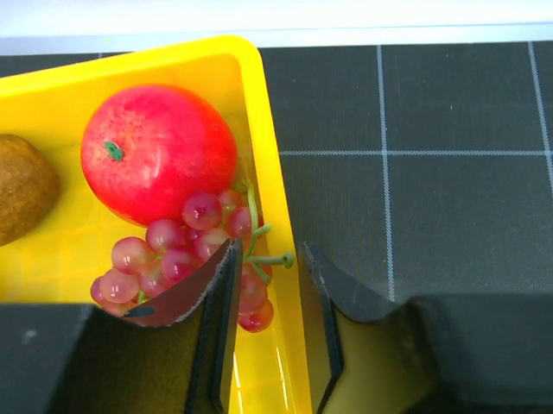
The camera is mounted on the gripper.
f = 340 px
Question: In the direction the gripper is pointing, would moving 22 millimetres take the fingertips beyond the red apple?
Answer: No.

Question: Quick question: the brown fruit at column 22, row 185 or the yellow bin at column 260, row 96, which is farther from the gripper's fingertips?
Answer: The brown fruit.

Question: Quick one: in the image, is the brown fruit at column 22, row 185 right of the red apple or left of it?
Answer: Left.

